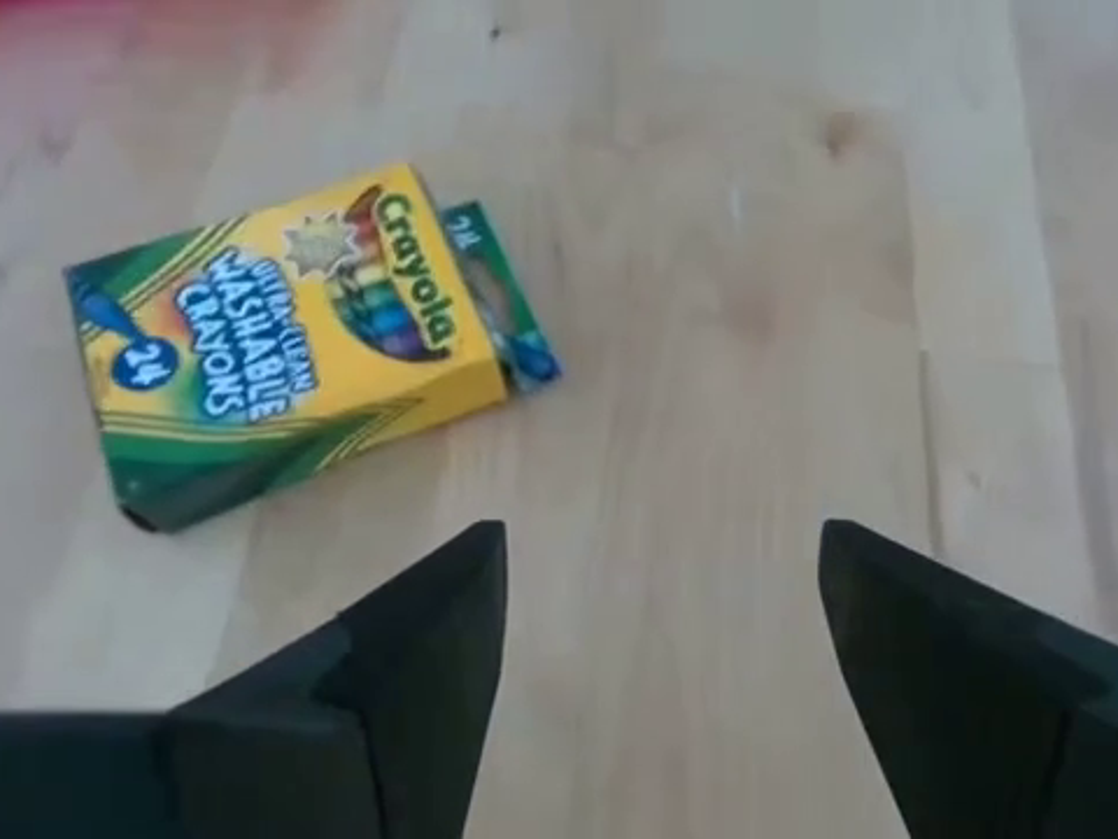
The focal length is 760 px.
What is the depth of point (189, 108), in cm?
25.6
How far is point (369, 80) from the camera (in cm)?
26.6
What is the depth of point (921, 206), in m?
0.259
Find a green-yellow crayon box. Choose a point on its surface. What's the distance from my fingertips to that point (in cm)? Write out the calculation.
Where the fingertips would meet: pixel (669, 558), depth ≈ 11.0 cm
Green-yellow crayon box: pixel (306, 327), depth ≈ 19.8 cm
Ahead = object depth - fingertip depth = 19.8 - 11.0 = 8.8 cm
Right of the fingertips ≈ -8.7 cm
Down from the fingertips ≈ -4.5 cm
Distance = √(ahead² + right² + down²) = √(8.8² + (-8.7)² + (-4.5)²) = 13.2 cm
